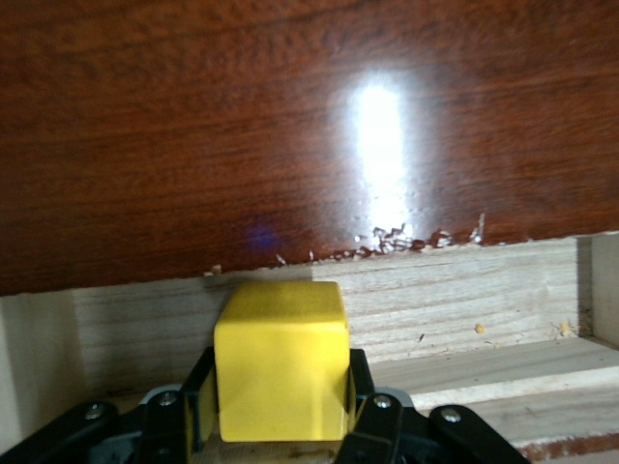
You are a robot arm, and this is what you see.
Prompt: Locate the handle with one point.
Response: No handle in view.

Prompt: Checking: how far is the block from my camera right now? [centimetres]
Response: 13.7

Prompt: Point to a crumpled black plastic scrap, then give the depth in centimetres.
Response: Not in this picture.

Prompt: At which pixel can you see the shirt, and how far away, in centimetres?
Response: Shirt not found.

